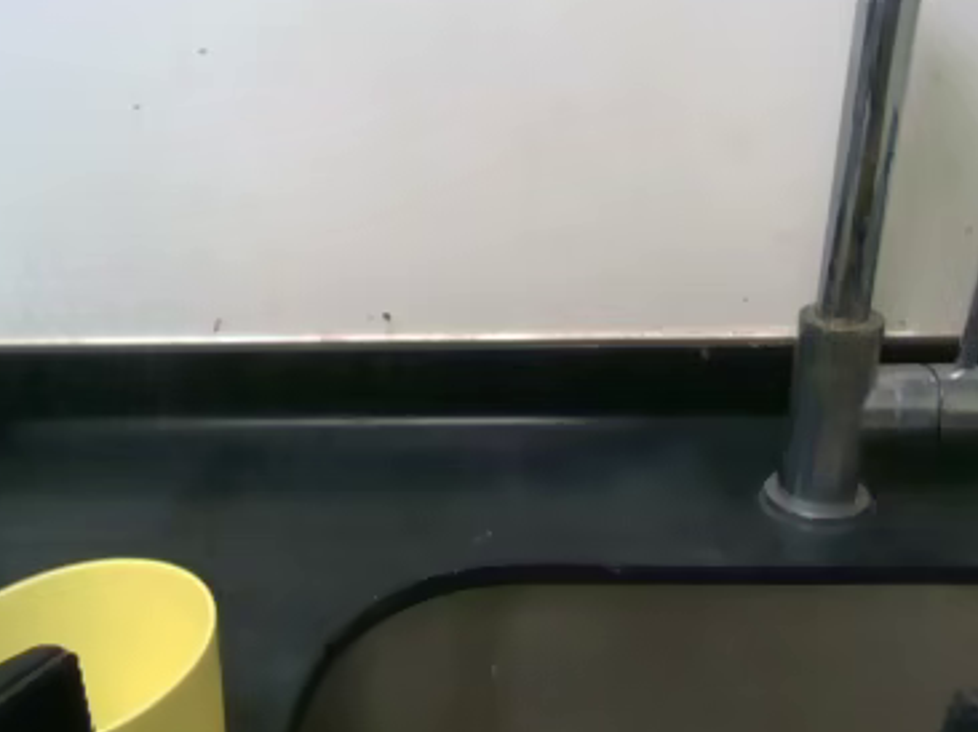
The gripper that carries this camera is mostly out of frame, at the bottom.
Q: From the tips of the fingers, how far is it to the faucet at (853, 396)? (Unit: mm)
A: 319 millimetres
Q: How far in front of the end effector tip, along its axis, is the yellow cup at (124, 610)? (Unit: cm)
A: 12.5 centimetres
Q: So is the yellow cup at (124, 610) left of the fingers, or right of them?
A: Left
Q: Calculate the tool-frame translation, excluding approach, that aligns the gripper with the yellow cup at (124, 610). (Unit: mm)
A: 115 millimetres to the left, 97 millimetres down
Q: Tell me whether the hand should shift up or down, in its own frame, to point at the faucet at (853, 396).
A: Down
